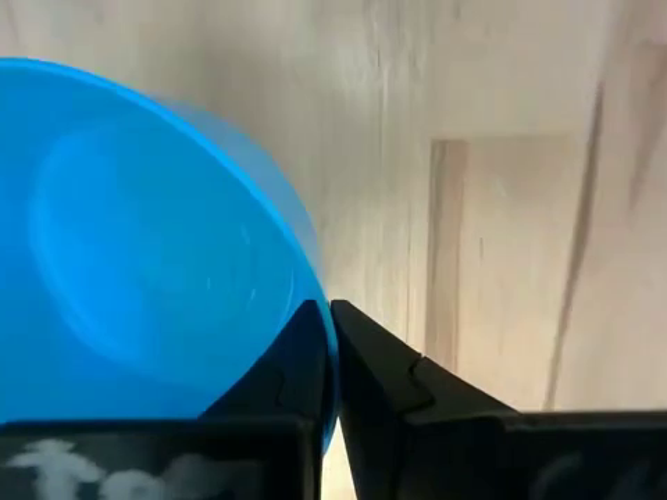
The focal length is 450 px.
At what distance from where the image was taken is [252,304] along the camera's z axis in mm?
142

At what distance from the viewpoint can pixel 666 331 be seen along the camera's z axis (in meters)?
0.15

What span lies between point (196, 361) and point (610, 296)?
13.6 centimetres

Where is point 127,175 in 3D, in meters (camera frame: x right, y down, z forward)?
(-0.060, -0.022, 0.127)

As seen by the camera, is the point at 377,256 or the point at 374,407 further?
the point at 377,256

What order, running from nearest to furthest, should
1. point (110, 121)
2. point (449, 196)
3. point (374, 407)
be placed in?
point (374, 407)
point (110, 121)
point (449, 196)

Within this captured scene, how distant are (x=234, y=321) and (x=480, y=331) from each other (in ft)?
0.28

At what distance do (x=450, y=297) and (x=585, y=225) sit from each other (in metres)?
0.05

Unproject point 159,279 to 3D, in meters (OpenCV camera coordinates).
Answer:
(-0.056, 0.010, 0.141)

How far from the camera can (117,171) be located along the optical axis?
0.415 feet

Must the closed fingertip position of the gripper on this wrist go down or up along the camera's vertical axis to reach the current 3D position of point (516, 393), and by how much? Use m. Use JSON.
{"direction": "down", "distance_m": 0.034}

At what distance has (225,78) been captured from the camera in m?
0.14

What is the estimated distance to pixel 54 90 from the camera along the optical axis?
0.328ft

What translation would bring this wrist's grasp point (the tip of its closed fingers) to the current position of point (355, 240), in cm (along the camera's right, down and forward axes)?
(0.6, -2.1, 4.5)

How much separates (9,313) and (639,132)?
19.1 cm

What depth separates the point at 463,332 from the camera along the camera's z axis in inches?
6.45

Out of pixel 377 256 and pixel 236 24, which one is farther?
pixel 377 256

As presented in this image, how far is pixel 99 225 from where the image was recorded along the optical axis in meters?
0.13

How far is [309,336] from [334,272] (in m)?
0.08

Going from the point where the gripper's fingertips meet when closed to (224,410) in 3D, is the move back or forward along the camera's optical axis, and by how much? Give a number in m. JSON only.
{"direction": "back", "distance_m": 0.052}

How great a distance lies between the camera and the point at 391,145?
0.463 feet

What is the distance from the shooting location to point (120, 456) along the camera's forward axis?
32 millimetres

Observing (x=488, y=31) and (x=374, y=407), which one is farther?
(x=488, y=31)

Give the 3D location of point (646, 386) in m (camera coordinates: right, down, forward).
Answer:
(0.106, 0.047, 0.164)

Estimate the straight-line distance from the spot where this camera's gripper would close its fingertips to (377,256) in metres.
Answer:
0.05

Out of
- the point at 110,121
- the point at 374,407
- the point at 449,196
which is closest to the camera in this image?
the point at 374,407
